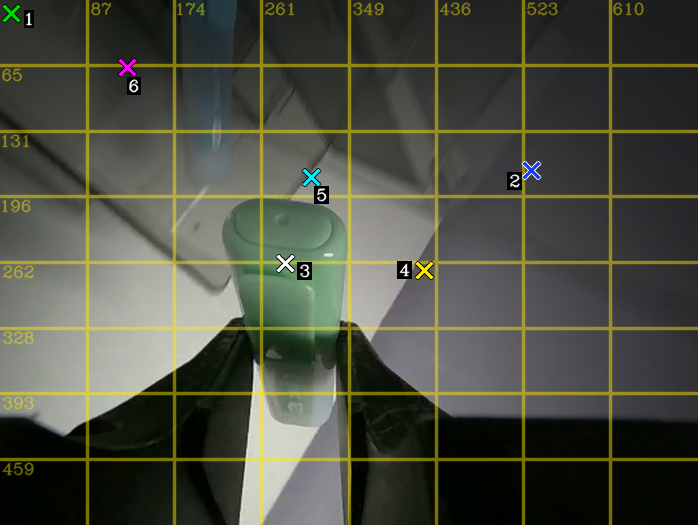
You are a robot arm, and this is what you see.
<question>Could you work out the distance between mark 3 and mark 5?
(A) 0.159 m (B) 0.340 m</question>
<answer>B</answer>
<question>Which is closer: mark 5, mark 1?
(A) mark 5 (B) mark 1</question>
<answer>B</answer>
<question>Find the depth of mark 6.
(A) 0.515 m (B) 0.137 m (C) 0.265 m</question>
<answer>C</answer>
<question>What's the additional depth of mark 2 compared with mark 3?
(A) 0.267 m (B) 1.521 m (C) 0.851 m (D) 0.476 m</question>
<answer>D</answer>
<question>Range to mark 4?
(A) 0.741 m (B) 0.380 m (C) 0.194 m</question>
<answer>A</answer>
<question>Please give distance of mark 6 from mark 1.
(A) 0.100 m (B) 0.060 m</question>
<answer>B</answer>
